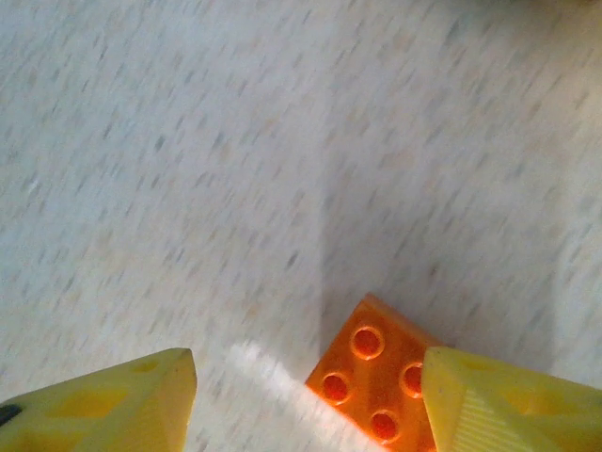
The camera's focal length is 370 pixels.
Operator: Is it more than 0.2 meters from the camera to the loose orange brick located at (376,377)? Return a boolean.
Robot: false
